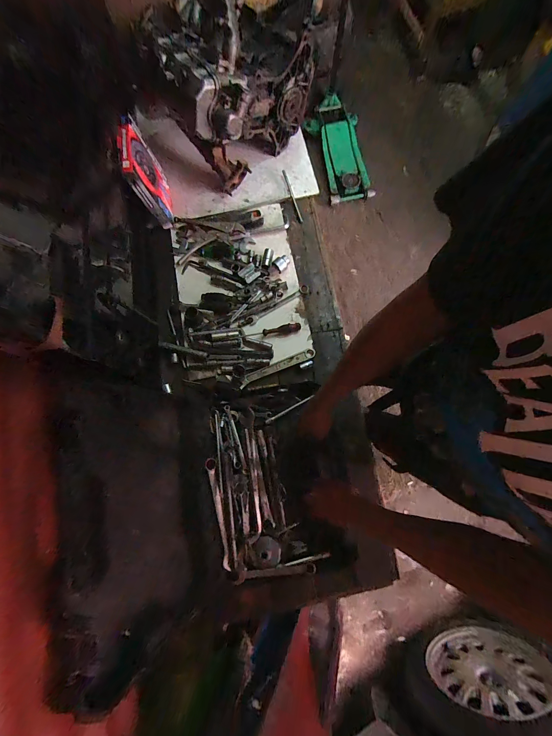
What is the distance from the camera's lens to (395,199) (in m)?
1.635

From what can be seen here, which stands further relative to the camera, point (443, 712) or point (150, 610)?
point (443, 712)

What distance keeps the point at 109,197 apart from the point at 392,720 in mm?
1794

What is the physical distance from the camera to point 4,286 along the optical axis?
16.01 inches

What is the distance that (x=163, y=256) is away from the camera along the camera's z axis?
34.90 inches

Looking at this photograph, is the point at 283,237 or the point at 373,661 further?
the point at 373,661

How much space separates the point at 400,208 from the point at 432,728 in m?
2.149

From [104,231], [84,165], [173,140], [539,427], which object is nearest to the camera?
[539,427]

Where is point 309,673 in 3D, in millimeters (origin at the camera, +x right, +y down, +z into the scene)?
(117, 1068, 1002)

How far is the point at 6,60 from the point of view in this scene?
0.576 meters

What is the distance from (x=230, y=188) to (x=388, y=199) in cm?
112.2

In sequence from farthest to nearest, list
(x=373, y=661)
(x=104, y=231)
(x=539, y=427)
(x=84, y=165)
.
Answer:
(x=373, y=661), (x=104, y=231), (x=84, y=165), (x=539, y=427)

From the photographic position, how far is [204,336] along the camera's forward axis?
0.799 metres

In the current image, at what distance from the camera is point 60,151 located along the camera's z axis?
2.335 ft

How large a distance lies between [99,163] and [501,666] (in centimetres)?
204.5

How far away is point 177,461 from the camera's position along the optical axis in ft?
2.275

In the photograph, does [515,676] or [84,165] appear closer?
[84,165]

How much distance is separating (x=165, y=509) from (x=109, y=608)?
18.0 cm

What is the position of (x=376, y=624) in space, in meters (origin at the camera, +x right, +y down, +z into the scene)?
(0.447, 1.143, 1.279)

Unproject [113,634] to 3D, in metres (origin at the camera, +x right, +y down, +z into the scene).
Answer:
(-0.262, 0.431, 0.463)

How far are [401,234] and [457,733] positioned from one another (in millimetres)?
2021

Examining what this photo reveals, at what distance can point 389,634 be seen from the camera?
49.58 inches

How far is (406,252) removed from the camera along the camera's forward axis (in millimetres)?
1626
